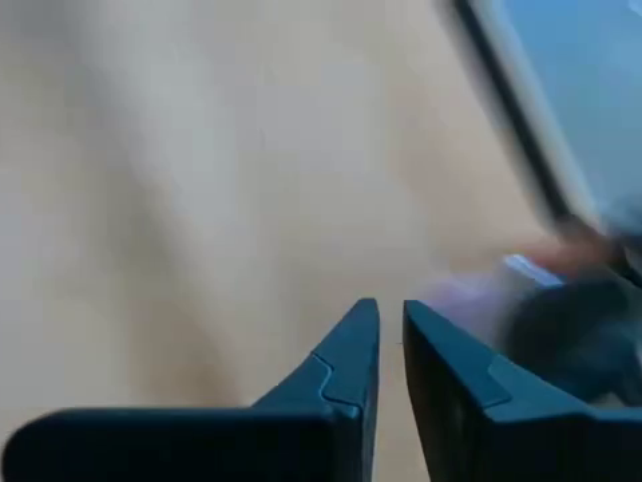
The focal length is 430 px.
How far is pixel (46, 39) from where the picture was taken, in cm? Somewhere near 29.4 centimetres.
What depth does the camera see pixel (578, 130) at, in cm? Roughly 114.0 centimetres.
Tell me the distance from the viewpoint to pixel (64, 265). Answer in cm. 26.8 centimetres from the camera.
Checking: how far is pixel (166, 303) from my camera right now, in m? Roughly 0.268 metres.
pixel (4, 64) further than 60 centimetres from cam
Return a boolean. False
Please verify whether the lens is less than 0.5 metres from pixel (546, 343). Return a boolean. True
